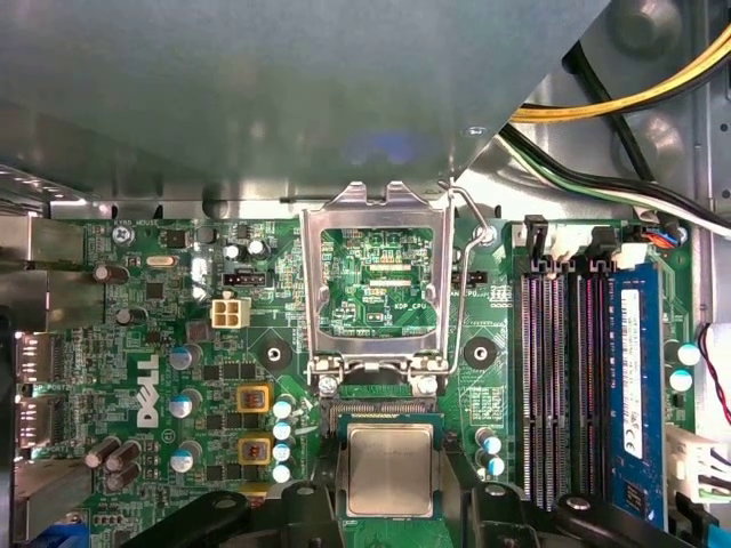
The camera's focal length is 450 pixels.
the depth at the spot at pixel <274, 401>?
Answer: 0.164m
the depth at the spot at pixel <337, 88>?
Answer: 0.080m
the depth at the spot at pixel <272, 502>?
Answer: 0.103m
the depth at the spot at pixel <680, 399>?
Answer: 0.165m
the depth at the spot at pixel <462, 419>?
Answer: 0.167m
